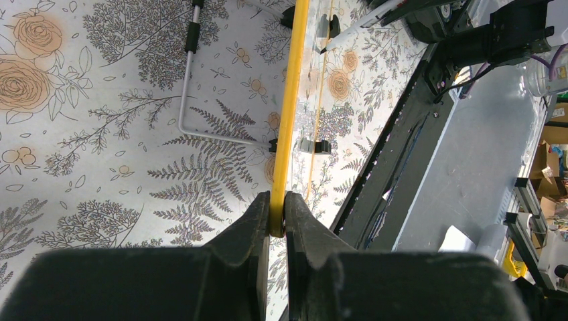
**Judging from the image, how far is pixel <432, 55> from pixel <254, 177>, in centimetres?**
Taking depth into account, pixel <432, 55> and pixel <254, 177> are 40.2 cm apart.

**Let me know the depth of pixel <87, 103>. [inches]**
Pixel <87, 103> lies at roughly 9.0 in from the camera.

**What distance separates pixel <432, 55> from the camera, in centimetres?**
In this image, the depth of pixel <432, 55> is roughly 50.3 cm.

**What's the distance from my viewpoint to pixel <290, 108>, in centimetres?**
Pixel <290, 108> lies at roughly 12.5 cm from the camera.

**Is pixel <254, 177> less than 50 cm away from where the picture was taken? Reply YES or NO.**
YES

